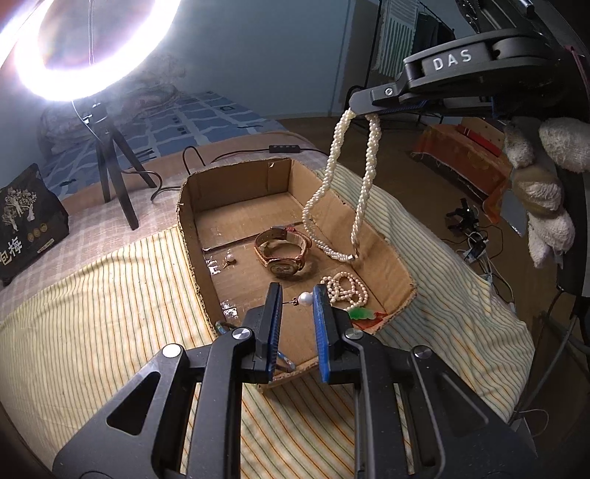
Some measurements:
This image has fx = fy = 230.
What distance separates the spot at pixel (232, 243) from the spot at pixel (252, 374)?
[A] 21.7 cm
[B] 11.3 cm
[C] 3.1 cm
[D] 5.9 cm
A
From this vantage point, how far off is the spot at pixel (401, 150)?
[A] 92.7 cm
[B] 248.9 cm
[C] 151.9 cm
C
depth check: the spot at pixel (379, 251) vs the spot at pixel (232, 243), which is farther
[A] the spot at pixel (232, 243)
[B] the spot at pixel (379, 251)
A
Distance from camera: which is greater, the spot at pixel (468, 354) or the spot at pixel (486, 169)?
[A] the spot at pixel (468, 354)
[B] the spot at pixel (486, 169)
B
